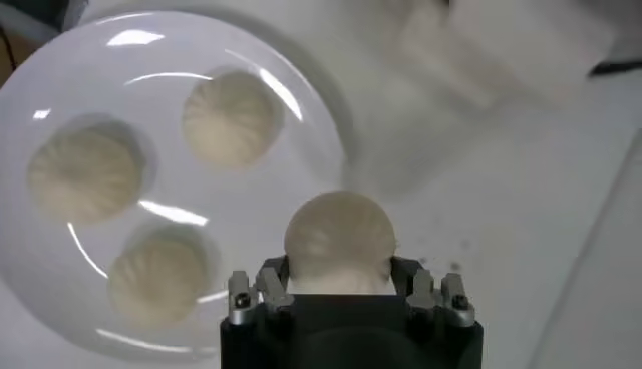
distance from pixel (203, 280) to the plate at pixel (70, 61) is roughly 22.5 cm
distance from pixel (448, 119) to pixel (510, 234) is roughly 15.6 cm
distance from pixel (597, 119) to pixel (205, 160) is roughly 44.8 cm
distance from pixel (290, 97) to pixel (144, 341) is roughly 28.0 cm
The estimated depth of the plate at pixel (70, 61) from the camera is 27.4 cm.
